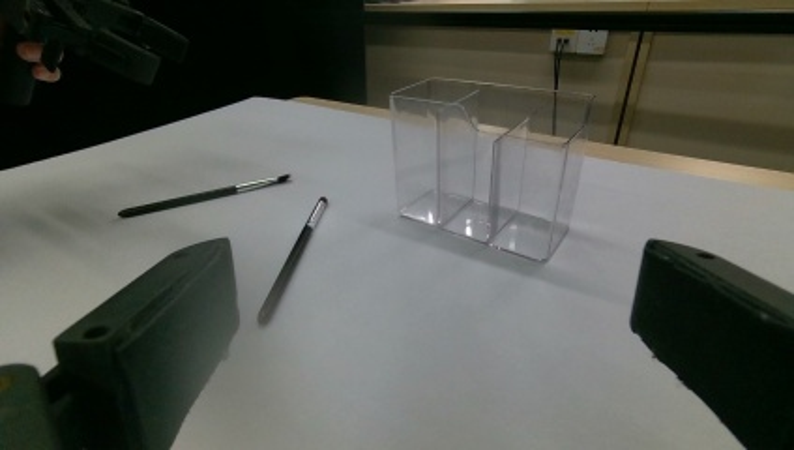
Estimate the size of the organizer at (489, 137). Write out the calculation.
Real size ~ 12.8 cm
Edge pixels: (396, 156), (578, 179)
Size in pixels = sqrt((578 - 396)**2 + (179 - 156)**2) = 183 px
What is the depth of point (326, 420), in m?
0.188
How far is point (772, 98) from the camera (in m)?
1.123
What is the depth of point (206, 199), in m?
0.382
